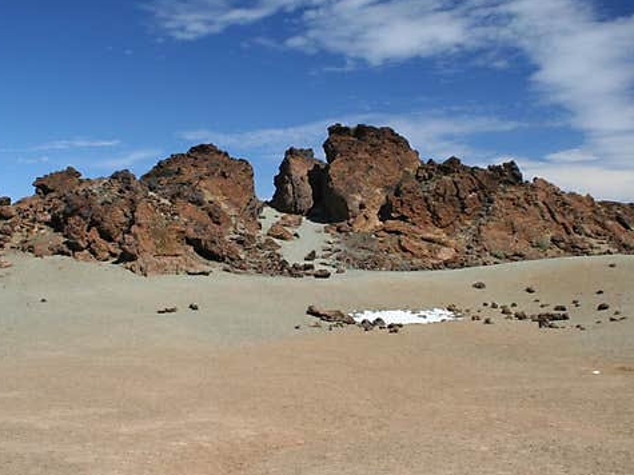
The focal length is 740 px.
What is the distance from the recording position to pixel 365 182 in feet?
119

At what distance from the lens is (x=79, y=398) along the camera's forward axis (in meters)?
9.76

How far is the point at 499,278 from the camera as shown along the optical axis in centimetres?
2434

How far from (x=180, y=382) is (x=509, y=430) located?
5.39 metres

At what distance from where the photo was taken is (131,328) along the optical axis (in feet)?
55.1

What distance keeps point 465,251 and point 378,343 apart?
17904mm

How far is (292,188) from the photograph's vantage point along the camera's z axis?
1482 inches

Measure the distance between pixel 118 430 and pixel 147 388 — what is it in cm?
261

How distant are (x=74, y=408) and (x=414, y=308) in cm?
1358

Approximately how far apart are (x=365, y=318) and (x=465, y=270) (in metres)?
8.11

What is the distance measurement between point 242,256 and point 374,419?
19722 millimetres

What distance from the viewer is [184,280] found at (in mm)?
23223

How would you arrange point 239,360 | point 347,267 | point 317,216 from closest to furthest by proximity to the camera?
point 239,360 → point 347,267 → point 317,216

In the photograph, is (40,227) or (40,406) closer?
(40,406)

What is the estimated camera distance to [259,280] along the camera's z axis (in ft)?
78.7

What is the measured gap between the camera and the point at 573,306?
813 inches

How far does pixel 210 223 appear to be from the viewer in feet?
94.7

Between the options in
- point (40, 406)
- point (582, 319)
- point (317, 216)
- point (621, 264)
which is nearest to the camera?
point (40, 406)

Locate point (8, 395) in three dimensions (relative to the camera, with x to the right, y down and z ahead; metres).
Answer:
(-4.15, 2.13, 9.81)

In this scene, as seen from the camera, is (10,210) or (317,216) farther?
(317,216)

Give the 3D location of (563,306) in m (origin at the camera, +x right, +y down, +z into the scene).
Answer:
(6.71, 1.88, 20.41)

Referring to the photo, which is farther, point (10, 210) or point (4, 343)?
point (10, 210)

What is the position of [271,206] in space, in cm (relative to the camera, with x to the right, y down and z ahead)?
(-237, -161, 3861)
